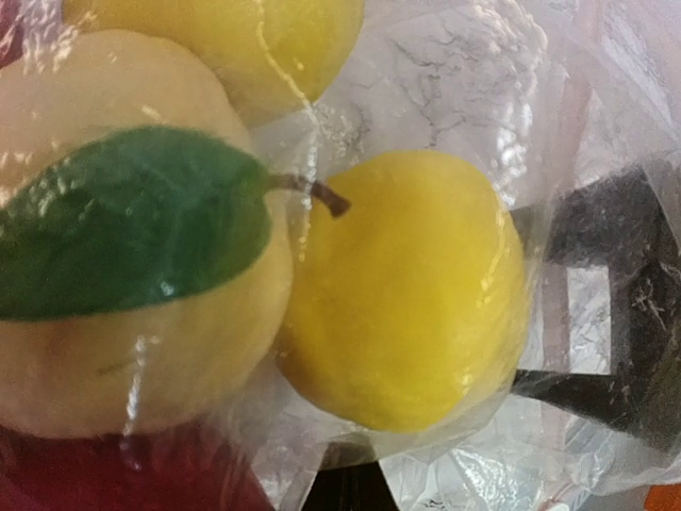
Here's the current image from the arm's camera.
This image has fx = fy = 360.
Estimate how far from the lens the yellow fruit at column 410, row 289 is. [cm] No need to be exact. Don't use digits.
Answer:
seven centimetres
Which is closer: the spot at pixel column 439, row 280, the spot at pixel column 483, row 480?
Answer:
the spot at pixel column 439, row 280
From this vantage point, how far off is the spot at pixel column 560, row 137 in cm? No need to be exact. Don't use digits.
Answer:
nineteen centimetres
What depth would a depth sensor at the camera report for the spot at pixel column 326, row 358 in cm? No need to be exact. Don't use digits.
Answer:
eight centimetres
